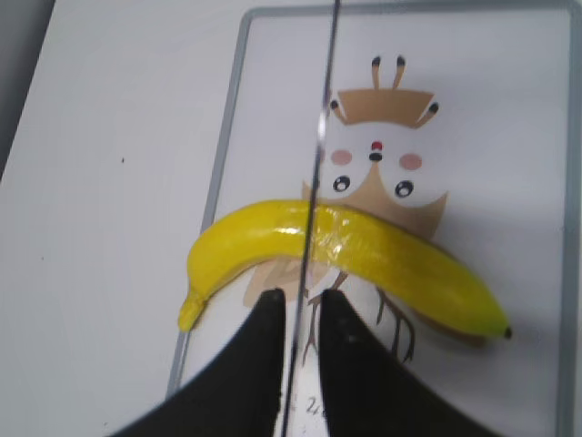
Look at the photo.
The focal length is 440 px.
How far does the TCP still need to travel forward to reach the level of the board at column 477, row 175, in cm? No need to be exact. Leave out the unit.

14

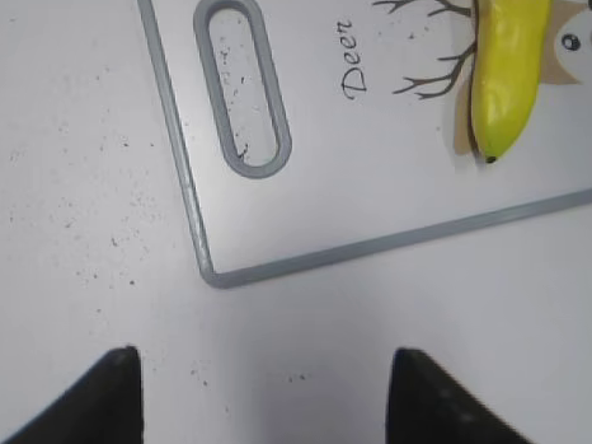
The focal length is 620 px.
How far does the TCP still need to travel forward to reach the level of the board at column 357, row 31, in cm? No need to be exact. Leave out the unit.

27

